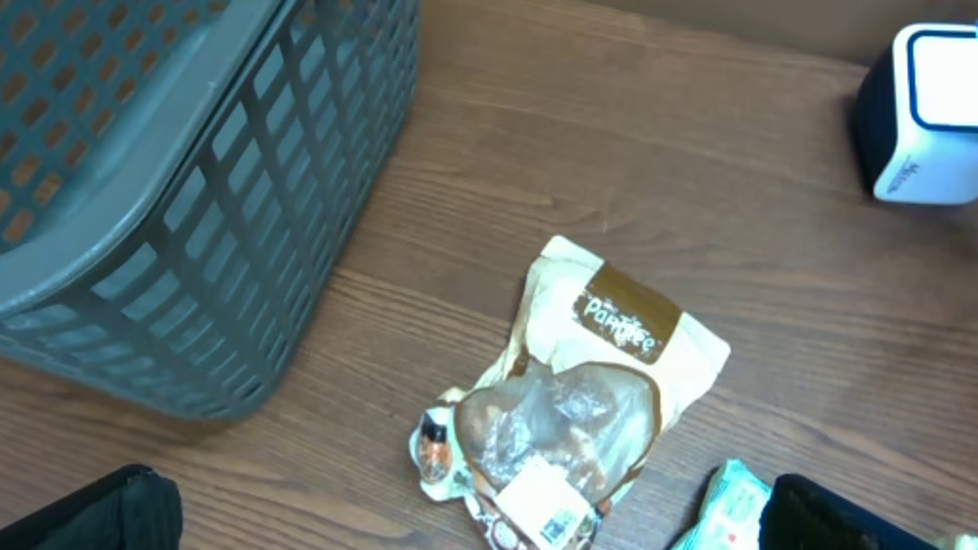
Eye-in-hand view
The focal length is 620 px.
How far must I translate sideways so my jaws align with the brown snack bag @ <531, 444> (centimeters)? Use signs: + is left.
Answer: -4.2
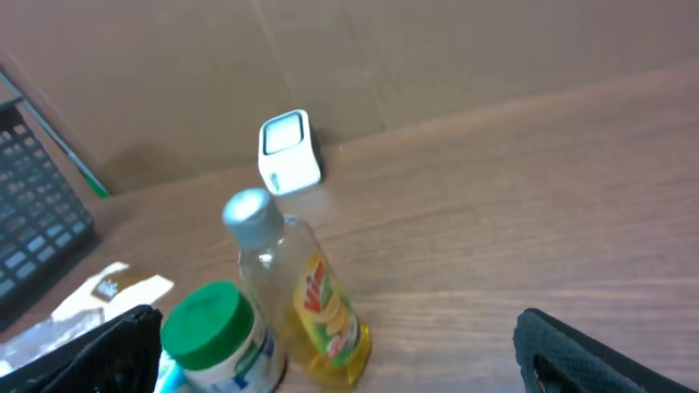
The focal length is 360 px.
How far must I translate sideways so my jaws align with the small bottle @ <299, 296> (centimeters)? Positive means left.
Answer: 3.0
